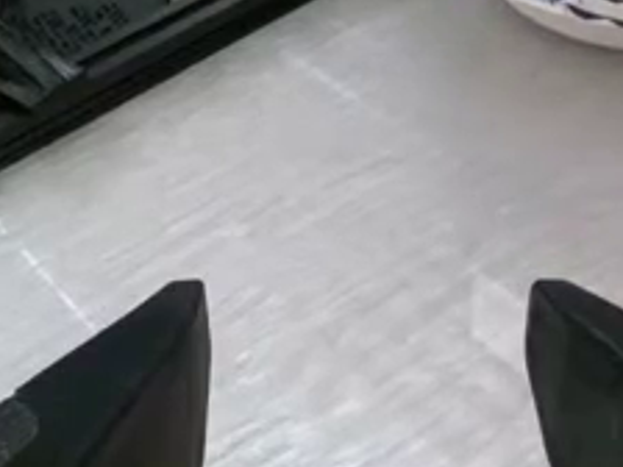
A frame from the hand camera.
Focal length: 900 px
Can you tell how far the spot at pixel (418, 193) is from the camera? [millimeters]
Depth: 314 mm.
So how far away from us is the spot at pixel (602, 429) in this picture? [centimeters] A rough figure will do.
I'd estimate 9 cm.
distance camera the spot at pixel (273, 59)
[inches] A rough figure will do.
15 in.
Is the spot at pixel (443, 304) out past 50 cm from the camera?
no
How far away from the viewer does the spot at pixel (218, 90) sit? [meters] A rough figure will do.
Somewhere near 0.36 m.
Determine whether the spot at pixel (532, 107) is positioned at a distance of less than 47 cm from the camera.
yes
